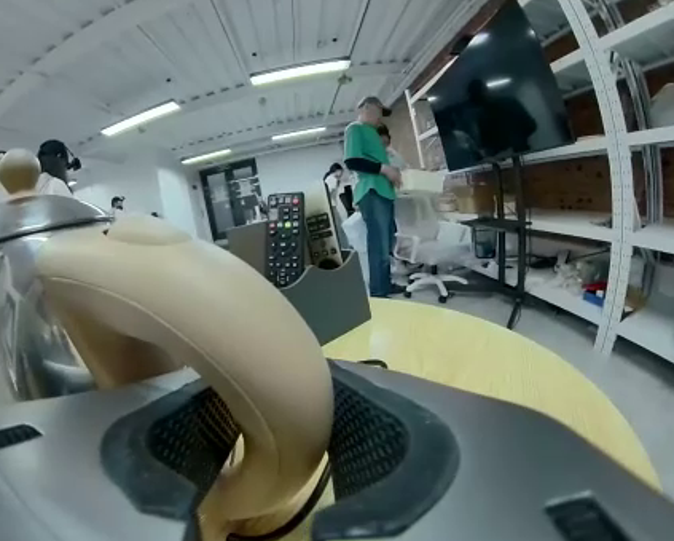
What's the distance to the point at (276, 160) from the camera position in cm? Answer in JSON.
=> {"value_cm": 473}
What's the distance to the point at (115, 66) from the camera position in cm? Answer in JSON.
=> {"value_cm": 129}
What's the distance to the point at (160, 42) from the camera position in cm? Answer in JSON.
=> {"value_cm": 132}
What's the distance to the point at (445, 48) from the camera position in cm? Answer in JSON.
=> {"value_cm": 219}
